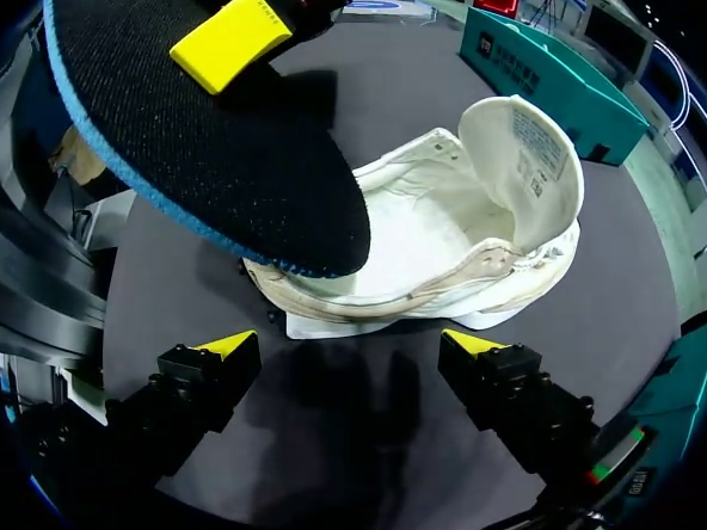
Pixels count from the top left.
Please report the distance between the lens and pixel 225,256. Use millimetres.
223 millimetres
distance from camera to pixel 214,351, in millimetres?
80 millimetres
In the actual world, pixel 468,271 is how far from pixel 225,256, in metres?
0.211 metres
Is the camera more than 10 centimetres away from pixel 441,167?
yes
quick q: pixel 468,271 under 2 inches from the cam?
no
